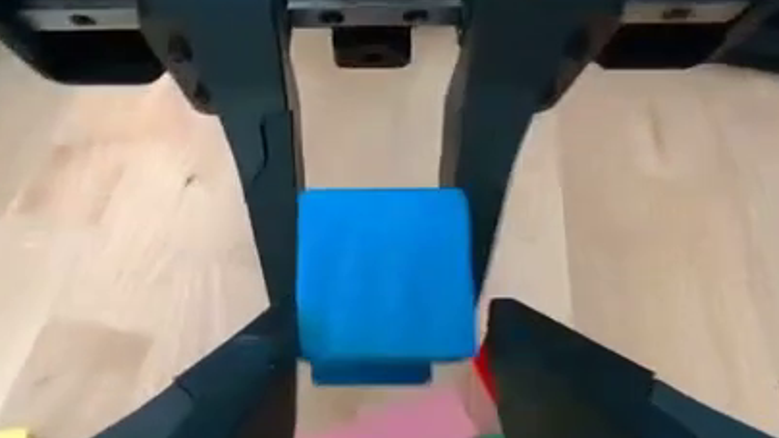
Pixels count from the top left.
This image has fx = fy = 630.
A grasp on the small blue block located at column 384, row 255 requires a jaw opening of about 0.029 m.
The distance between the lens and the small blue block located at column 384, row 255 is 0.105 m.
